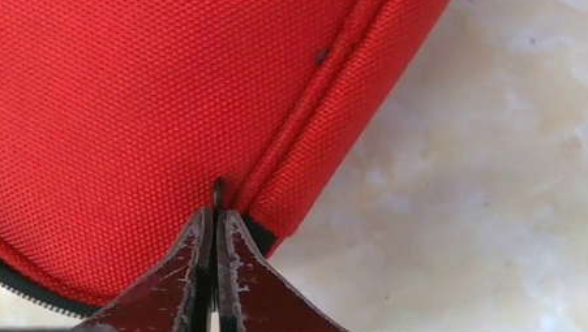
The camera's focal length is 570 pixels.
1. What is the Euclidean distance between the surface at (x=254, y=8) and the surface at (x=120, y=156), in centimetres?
5.2 centimetres
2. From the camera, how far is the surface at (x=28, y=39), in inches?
5.5 inches
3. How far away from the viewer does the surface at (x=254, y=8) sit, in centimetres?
14.0 centimetres
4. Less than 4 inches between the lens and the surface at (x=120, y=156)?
no
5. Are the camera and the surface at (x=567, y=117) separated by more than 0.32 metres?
no
